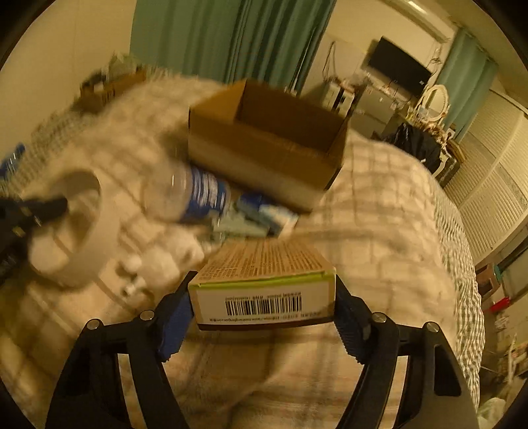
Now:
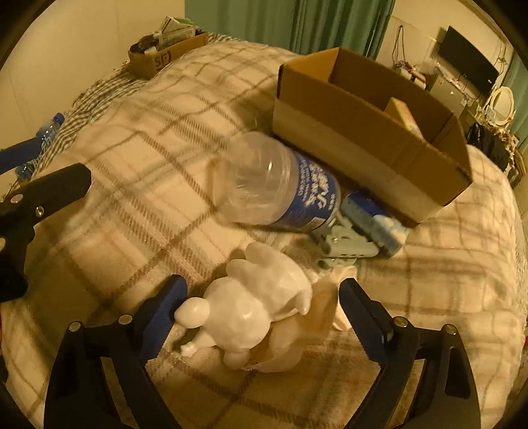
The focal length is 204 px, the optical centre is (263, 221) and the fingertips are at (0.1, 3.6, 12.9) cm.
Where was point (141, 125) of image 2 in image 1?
[95, 159]
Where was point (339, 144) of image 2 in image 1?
[232, 162]
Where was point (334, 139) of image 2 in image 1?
[228, 159]
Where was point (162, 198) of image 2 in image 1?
[113, 206]
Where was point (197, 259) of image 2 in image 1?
[136, 239]
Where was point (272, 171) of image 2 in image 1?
[176, 185]
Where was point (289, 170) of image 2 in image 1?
[186, 183]
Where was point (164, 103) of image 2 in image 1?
[110, 141]
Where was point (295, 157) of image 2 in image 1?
[191, 175]
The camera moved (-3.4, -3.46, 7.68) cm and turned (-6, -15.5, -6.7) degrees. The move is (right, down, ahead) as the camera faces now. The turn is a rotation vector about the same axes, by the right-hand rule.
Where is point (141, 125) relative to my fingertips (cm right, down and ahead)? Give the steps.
In image 1: (95, 159)
Lens distortion: too large to triangulate
Estimated depth ≈ 14.6 cm
Right of the camera ≈ -11.1 cm
Down from the camera ≈ -8.7 cm
Offset = (right, down, depth) − fingertips = (-11.1, -8.7, 14.6) − (0.1, 3.6, 12.9) = (-11.2, -12.3, 1.7) cm
Would the fingertips close on that exact spot? no
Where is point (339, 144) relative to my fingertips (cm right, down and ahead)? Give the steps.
In image 1: (232, 162)
Lens distortion: too large to triangulate
Estimated depth ≈ 18.1 cm
Right of the camera ≈ 7.5 cm
Down from the camera ≈ -7.5 cm
Offset = (right, down, depth) − fingertips = (7.5, -7.5, 18.1) − (0.1, 3.6, 12.9) = (7.4, -11.1, 5.2) cm
Would the fingertips close on that exact spot? no
